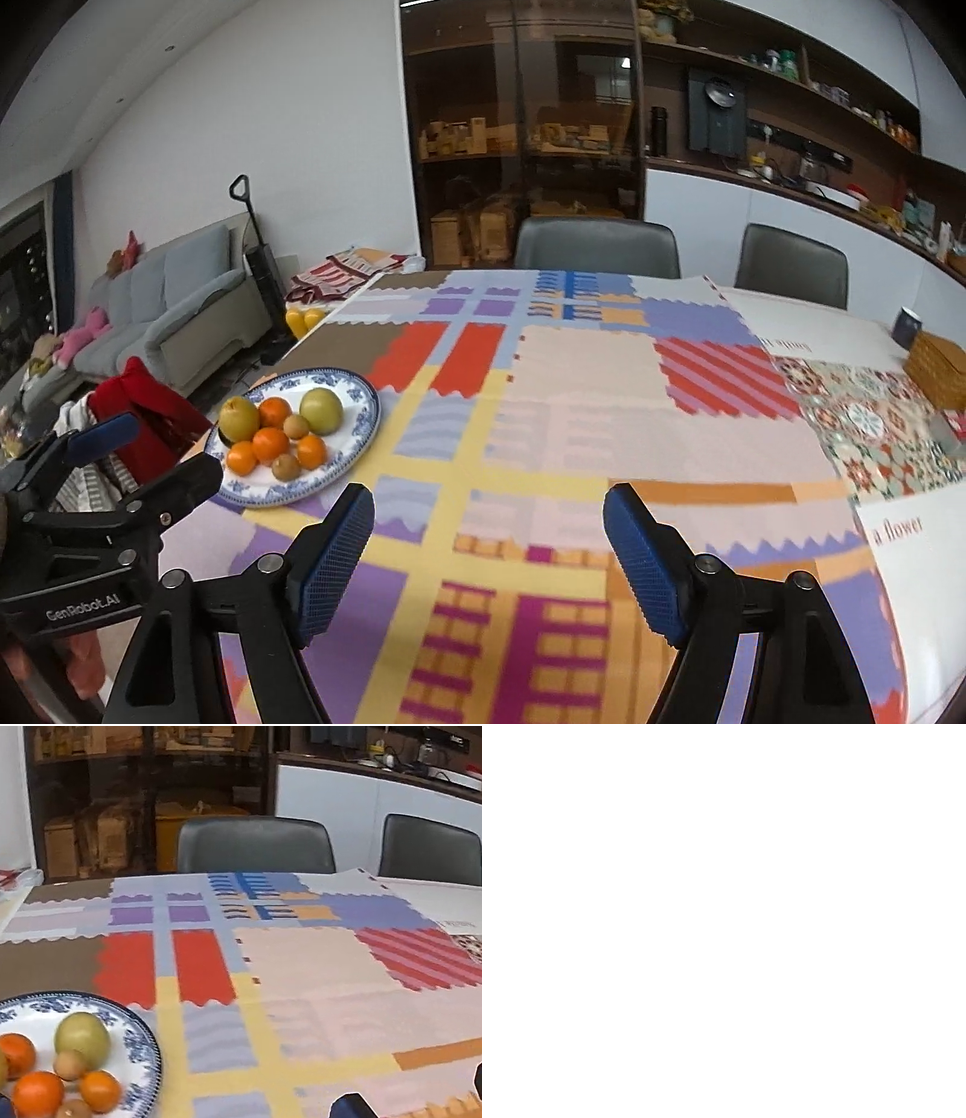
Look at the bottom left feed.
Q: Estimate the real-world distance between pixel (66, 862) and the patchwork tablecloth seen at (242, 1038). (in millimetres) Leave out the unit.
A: 1253
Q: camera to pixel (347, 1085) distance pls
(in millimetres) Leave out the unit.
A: 318
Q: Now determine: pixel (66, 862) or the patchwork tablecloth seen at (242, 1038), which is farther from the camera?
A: pixel (66, 862)
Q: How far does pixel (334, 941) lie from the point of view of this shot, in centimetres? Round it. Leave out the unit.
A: 57
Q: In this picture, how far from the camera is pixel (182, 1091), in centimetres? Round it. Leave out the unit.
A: 30
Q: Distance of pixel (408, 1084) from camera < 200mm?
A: No
